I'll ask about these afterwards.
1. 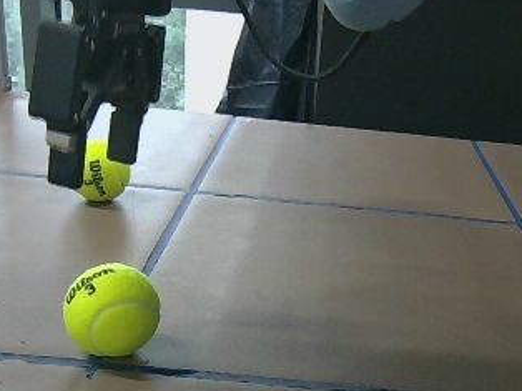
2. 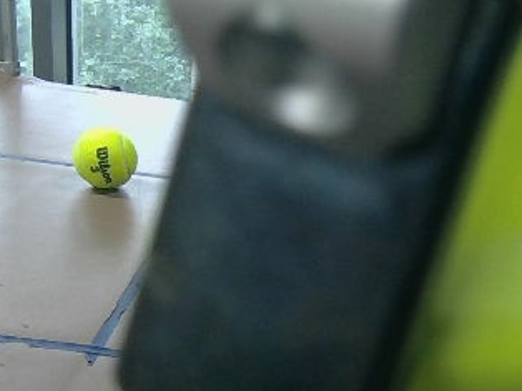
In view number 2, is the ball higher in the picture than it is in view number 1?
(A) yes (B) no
(A) yes

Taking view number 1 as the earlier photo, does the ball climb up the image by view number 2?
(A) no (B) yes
(B) yes

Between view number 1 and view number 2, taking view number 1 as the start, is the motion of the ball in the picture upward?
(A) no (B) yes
(B) yes

